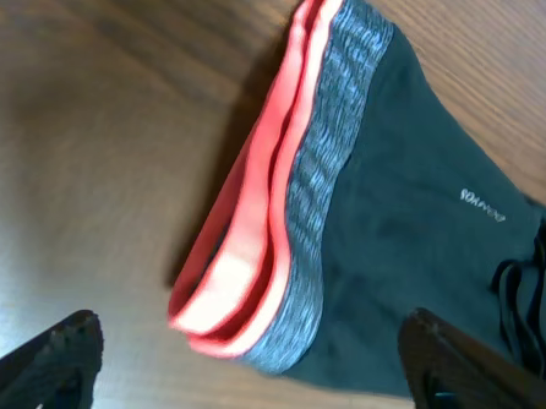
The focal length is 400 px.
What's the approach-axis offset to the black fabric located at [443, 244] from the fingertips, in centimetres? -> 15.9cm ahead.
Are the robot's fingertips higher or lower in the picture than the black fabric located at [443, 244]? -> In the picture, the robot's fingertips appear lower than the black fabric located at [443, 244].
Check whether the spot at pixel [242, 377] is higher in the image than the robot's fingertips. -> No.
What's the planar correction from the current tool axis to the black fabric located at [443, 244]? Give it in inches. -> Go 5.2in to the right and 3.3in down.
